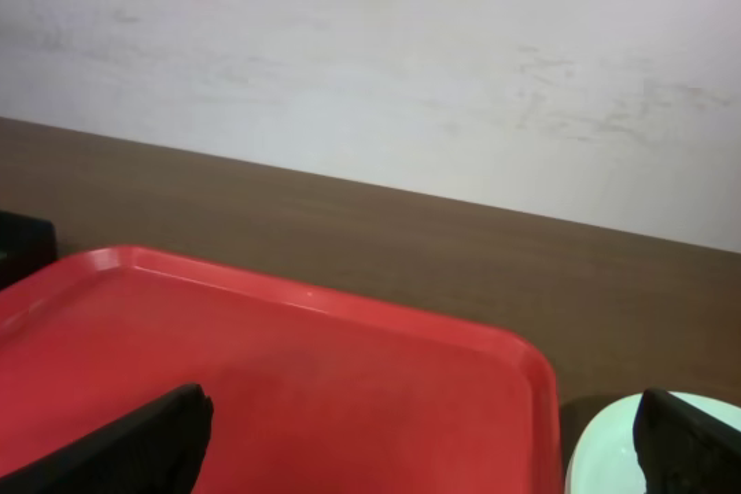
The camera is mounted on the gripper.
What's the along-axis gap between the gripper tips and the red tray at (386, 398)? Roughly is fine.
~0.16 meters
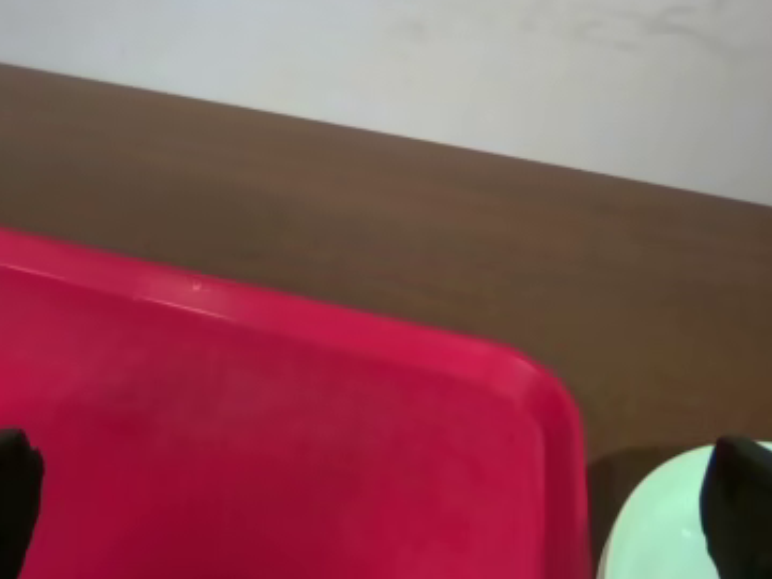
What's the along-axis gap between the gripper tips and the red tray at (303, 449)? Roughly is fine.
~0.16 meters
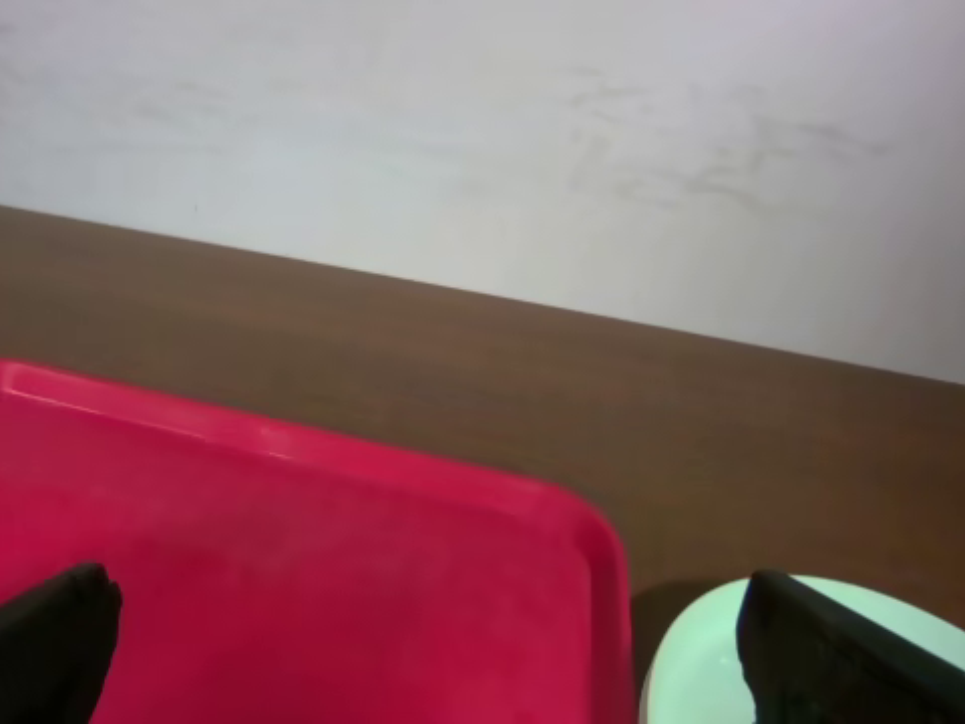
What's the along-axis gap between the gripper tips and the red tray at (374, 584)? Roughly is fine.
~0.16 meters
